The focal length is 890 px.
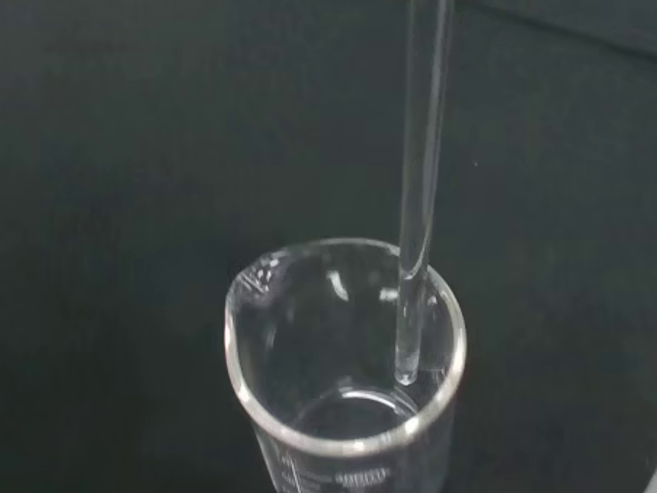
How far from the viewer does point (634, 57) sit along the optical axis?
1.431ft

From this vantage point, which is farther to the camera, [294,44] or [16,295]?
[294,44]

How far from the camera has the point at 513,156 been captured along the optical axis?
40.5cm

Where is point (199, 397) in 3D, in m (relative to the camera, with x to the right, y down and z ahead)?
(-0.050, 0.059, 0.345)

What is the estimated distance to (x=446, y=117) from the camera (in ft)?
1.38

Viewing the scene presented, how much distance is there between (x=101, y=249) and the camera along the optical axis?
389 millimetres

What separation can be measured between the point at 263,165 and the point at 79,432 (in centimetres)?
14.5

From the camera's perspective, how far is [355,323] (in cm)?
29.1

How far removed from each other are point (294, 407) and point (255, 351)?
0.06 meters

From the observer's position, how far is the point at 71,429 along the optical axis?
1.120 feet

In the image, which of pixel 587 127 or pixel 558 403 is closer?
pixel 558 403

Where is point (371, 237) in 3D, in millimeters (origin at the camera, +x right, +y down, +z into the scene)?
(19, -4, 384)

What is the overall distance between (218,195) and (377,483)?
18.8 cm

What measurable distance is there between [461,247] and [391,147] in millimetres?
64

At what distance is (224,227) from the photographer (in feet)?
1.28

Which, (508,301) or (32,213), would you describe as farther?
(32,213)

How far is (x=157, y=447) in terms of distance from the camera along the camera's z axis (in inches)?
13.19

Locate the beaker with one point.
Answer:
(346, 396)
